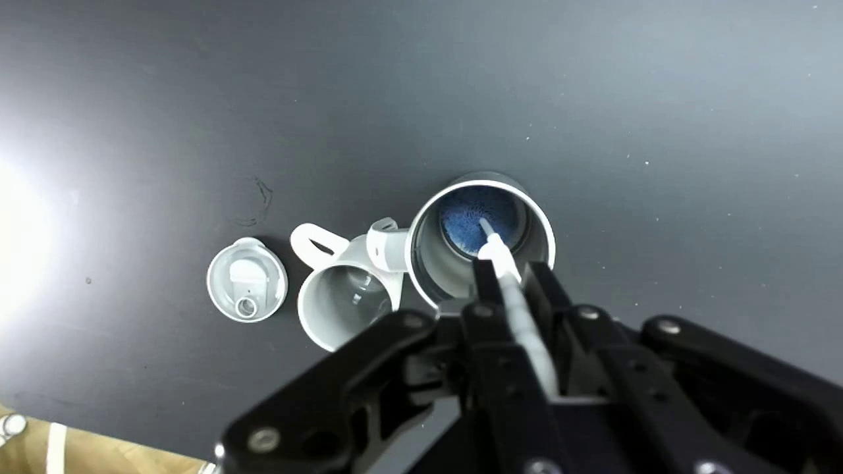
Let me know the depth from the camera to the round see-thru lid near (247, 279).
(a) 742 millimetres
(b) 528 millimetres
b
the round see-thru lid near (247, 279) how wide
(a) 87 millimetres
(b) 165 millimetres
a
